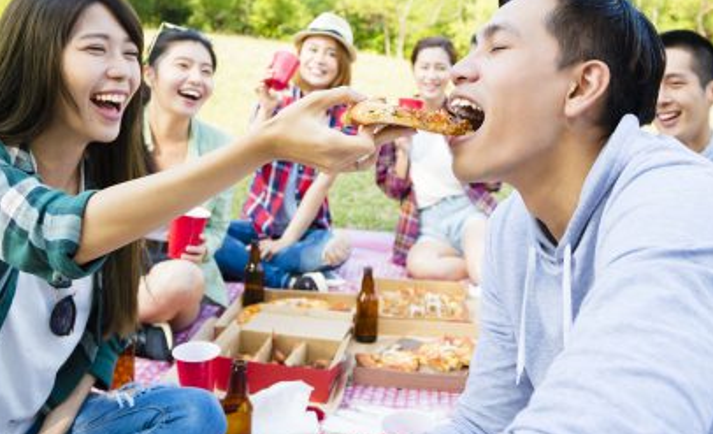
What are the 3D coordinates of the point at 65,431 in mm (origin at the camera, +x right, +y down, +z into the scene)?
(-1156, 850, 2922)

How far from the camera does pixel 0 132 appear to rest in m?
2.43

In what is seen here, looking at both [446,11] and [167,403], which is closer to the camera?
[167,403]

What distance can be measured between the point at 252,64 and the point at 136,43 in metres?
22.1

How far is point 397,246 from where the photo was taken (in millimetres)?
6531

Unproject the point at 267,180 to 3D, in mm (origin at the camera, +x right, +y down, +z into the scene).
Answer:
(-780, -328, 6276)

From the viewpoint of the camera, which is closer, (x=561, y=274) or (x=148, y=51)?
(x=561, y=274)

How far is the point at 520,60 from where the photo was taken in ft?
6.69

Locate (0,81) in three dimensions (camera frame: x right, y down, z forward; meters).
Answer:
(-1.23, -0.47, 2.46)

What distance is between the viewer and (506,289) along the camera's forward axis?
2305 millimetres

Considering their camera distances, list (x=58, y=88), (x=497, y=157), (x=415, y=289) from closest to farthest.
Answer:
(x=497, y=157)
(x=58, y=88)
(x=415, y=289)

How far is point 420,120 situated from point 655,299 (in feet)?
3.89

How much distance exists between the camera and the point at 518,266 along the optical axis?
7.43ft

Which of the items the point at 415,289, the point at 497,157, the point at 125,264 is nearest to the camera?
the point at 497,157

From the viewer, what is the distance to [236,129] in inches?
637

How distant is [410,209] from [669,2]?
39878mm

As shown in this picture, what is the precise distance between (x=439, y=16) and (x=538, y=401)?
47072mm

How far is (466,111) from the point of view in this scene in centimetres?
216

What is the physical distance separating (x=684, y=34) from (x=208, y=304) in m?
3.71

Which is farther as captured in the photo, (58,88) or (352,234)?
(352,234)

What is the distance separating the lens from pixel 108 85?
8.56 ft

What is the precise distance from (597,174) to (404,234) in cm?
472

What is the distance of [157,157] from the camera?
17.0ft
